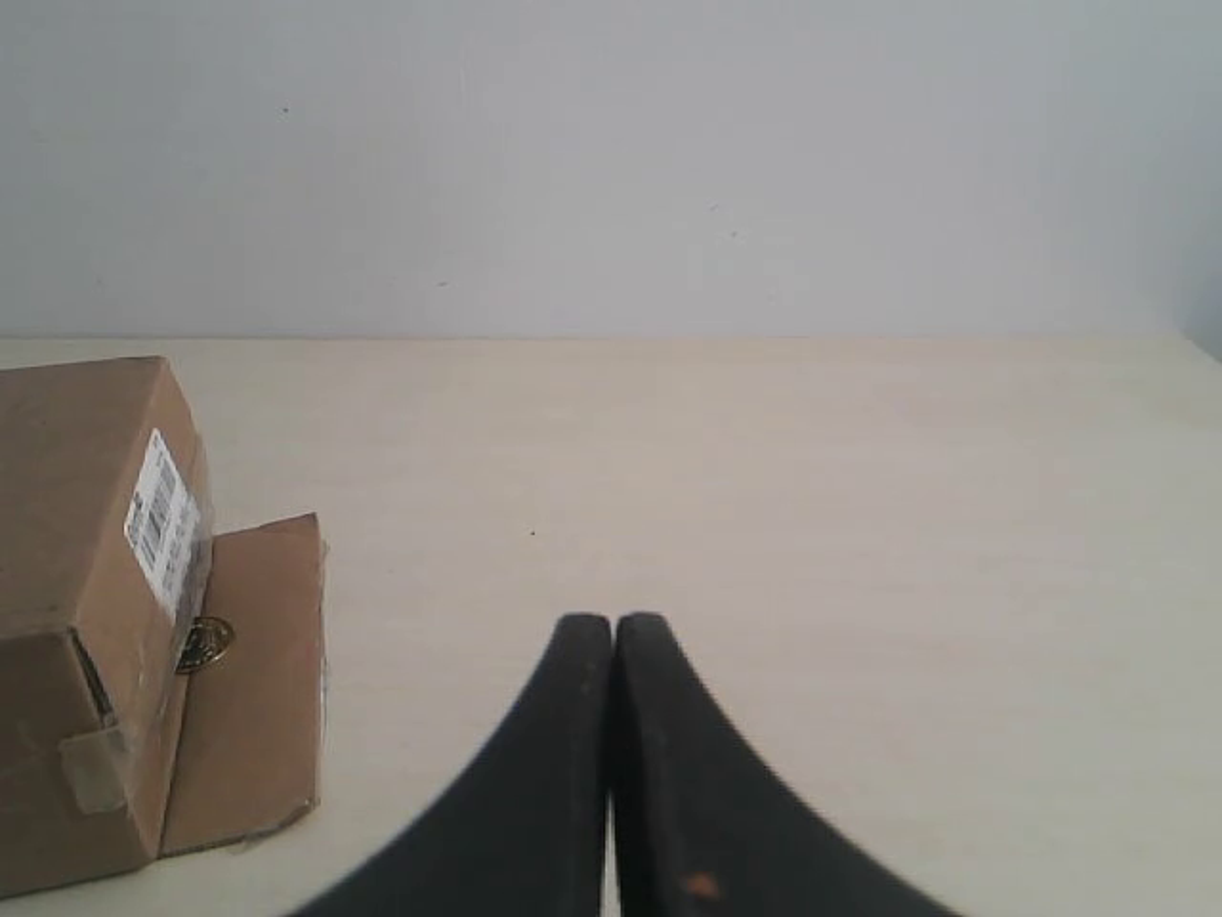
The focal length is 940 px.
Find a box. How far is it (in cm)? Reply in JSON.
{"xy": [111, 736], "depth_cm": 28.3}
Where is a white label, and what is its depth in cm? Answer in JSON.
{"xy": [163, 514], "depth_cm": 36.0}
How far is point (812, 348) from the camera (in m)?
0.663
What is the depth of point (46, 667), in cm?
26.4
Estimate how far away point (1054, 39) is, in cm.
55.9
